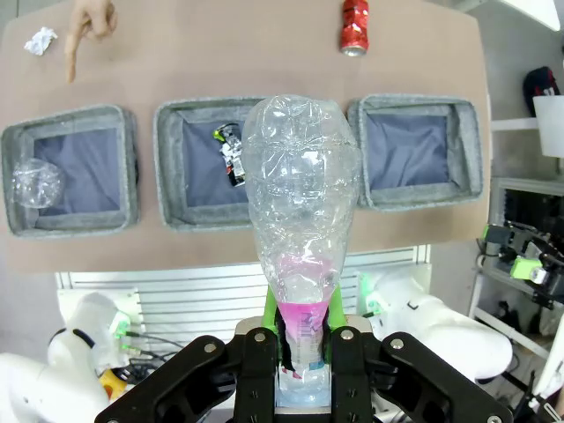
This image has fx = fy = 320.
Is the spot at pixel x=448, y=405 set back farther from the camera than the spot at pixel x=80, y=240?
a. Yes
b. No
b
Looking at this photo, is the spot at pixel x=132, y=18 or the spot at pixel x=237, y=297 farther from where the picture was taken?
a. the spot at pixel x=132, y=18
b. the spot at pixel x=237, y=297
b
Need depth of the spot at pixel x=353, y=277 from the camera.
a. 3726 mm
b. 7861 mm
c. 1767 mm
d. 838 mm
d
Give the depth of the spot at pixel x=423, y=248 relative to the camera.
a. 261 mm
b. 1570 mm
c. 863 mm
d. 474 mm
c
